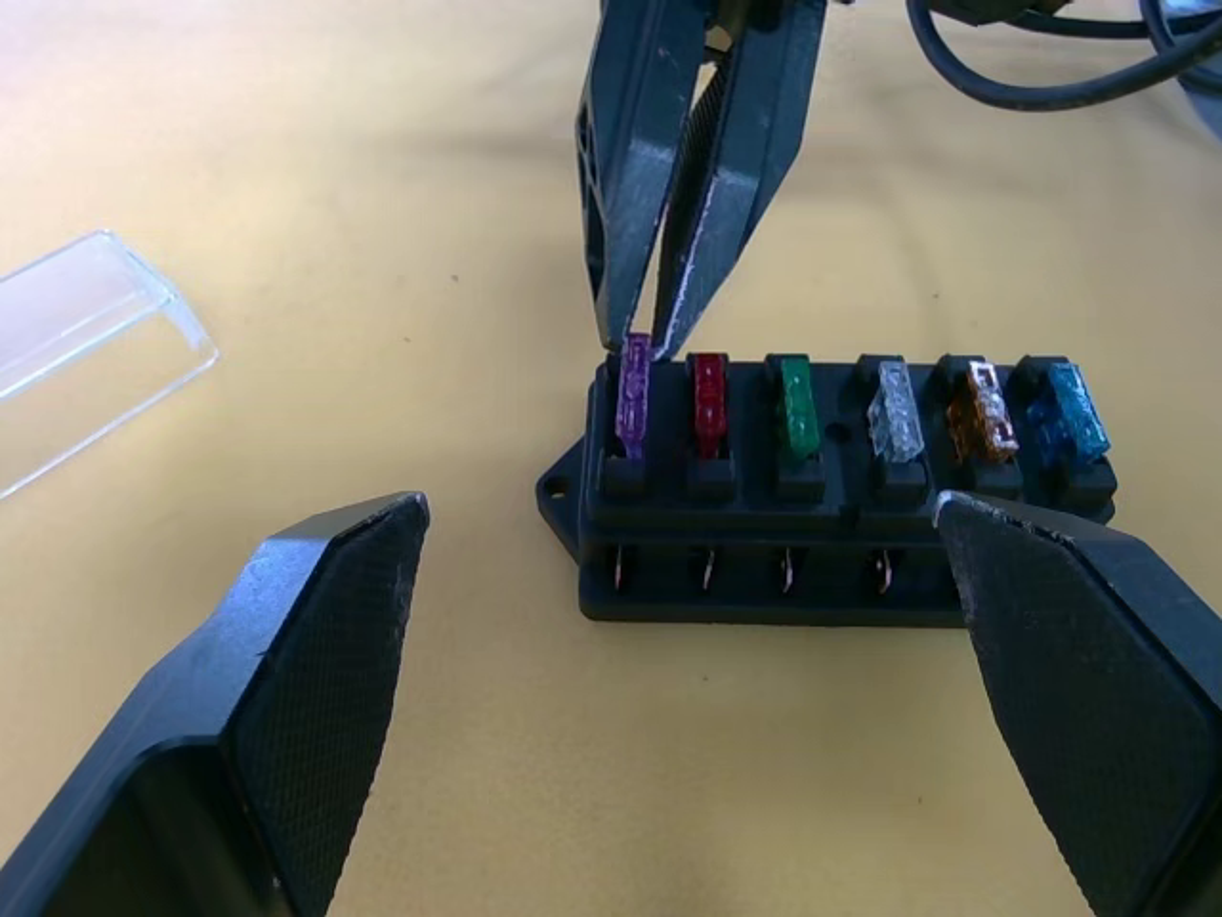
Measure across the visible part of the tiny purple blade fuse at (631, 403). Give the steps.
Actual size ~ 2.2 cm
Edges: (628, 457), (636, 333)
Size in the image = sqrt((636 - 628)**2 + (457 - 333)**2) = 124 px
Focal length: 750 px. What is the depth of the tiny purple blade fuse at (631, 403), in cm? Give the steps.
Depth = focal length * actual size / size in the image = 750 * 2.2 / 124 = 13.3 cm
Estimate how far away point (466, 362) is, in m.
0.189
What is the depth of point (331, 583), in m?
0.072
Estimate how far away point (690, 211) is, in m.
0.126
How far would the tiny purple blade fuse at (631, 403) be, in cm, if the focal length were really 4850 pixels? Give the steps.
Depth = focal length * actual size / size in the image = 4850 * 2.2 / 124 = 86.0 cm
